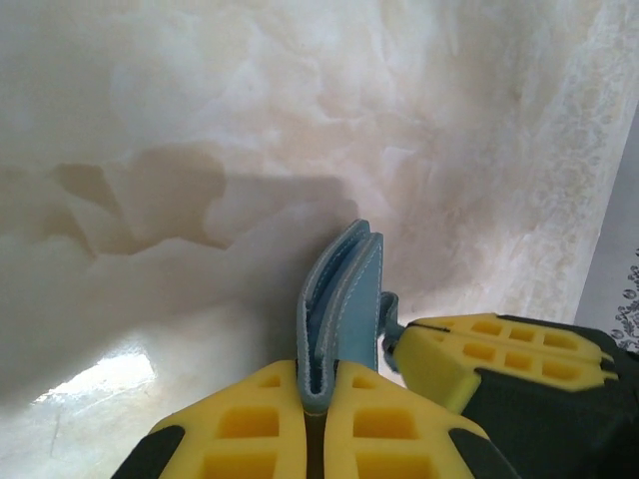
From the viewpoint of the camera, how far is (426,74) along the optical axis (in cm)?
16.0

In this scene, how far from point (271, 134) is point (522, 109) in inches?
7.62

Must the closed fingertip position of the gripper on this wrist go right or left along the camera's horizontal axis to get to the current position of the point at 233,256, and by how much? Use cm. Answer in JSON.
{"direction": "left", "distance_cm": 2.4}

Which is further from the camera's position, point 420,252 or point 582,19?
point 582,19

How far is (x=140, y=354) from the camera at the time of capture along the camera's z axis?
101 mm

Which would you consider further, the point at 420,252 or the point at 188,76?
the point at 420,252

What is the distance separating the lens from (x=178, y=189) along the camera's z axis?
0.098 metres

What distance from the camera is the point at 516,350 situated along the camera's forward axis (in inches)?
5.13

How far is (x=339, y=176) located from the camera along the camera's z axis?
0.138m

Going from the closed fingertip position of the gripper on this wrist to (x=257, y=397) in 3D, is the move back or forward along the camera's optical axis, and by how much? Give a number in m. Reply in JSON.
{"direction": "back", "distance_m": 0.020}

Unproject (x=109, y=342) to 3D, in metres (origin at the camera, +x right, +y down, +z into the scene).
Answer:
(-0.050, 0.024, 0.095)

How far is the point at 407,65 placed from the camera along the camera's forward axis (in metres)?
0.150

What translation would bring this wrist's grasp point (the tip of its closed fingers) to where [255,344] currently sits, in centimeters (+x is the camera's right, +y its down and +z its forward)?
(-2.0, -0.1, 3.5)

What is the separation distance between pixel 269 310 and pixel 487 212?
0.545 ft

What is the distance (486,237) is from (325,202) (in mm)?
150

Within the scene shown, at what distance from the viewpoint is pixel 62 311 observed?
8.6 centimetres

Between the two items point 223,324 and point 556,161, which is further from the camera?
point 556,161

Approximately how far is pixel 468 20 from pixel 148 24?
14.6 centimetres

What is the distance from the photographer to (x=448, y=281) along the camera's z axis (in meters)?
0.221

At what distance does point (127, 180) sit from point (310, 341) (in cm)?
5.6

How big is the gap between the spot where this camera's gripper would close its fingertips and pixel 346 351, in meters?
0.025

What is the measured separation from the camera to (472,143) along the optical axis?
0.202 meters

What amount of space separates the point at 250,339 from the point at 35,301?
0.062m

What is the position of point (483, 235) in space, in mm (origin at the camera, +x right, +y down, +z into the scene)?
(105, -5, 240)

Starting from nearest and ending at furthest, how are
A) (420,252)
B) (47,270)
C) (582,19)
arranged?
(47,270)
(420,252)
(582,19)

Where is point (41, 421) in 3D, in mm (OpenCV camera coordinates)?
(-62, 41, 88)

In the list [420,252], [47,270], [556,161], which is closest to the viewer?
[47,270]
